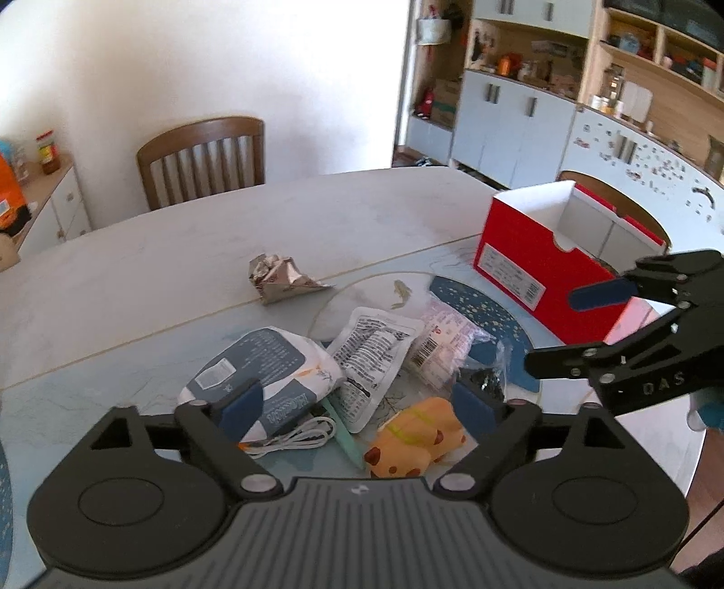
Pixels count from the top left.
Input: How far does the pink packet at pixel column 444, row 345 lie from the point of view of this shot?
Output: 11 in
Input: Looking at this photo, what's the depth of the white sachet at pixel column 371, row 354?
Output: 11 in
Input: Which one is farther, camera-wise: point column 424, row 70 or the red box at pixel column 539, row 267?
Output: point column 424, row 70
Input: How far is it from the crumpled foil wrapper at pixel column 281, row 277 over to point column 504, row 32?
Output: 113 in
Input: which is nearer, the crumpled foil wrapper at pixel column 281, row 277 or point column 198, row 233
Output: the crumpled foil wrapper at pixel column 281, row 277
Input: Of point column 295, row 158 and the yellow squishy toy at pixel column 414, row 444, which sits deeper in the scene?
Output: point column 295, row 158
